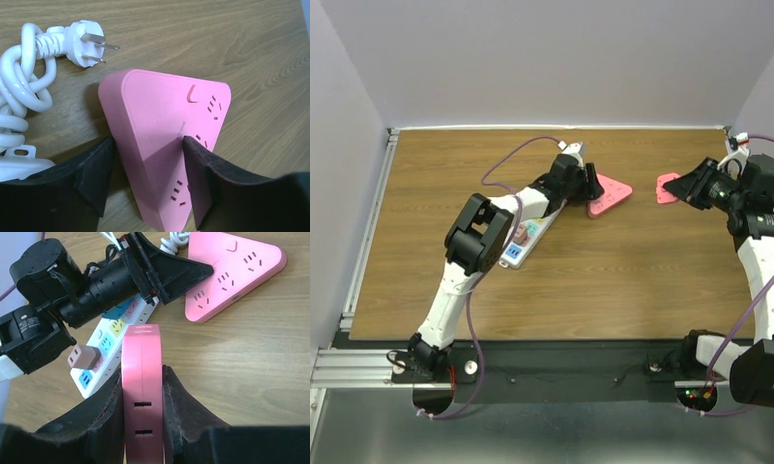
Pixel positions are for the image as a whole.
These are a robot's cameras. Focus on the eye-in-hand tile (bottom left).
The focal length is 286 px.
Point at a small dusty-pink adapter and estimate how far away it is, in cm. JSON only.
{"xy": [83, 357], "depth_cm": 50.3}
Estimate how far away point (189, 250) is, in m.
0.410
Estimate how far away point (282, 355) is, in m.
0.346
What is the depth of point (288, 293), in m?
0.353
